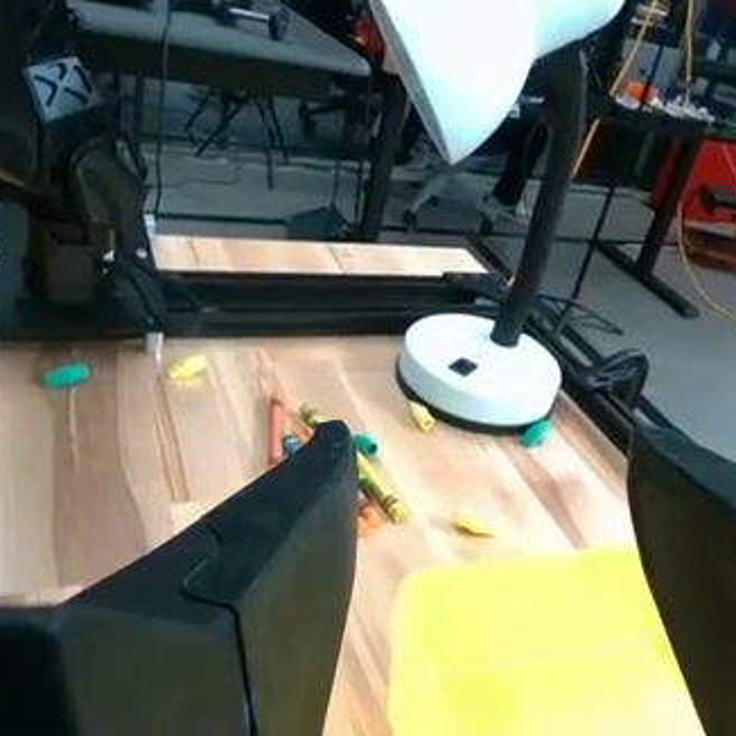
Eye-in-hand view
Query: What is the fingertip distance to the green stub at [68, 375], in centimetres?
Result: 43.0 cm
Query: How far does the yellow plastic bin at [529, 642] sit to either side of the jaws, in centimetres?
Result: 3.3 cm to the right
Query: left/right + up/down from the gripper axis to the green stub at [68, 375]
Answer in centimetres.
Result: 24.5 cm to the left / 13.5 cm down
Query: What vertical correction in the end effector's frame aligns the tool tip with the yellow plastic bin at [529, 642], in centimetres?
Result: 20.7 cm down
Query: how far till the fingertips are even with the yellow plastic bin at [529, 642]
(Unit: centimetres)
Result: 17.8 cm
